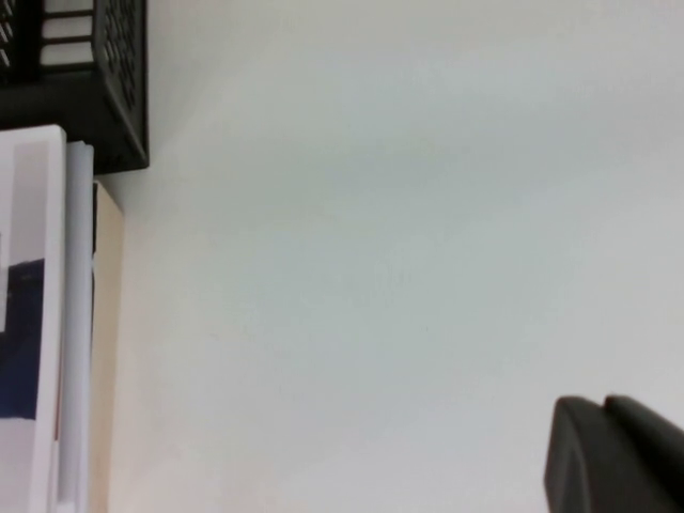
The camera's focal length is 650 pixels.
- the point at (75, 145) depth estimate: 37.8cm.
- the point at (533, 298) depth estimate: 40.2cm.
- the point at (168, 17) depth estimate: 46.8cm.
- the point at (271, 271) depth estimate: 40.3cm.
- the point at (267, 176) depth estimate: 42.7cm.
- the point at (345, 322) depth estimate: 39.3cm.
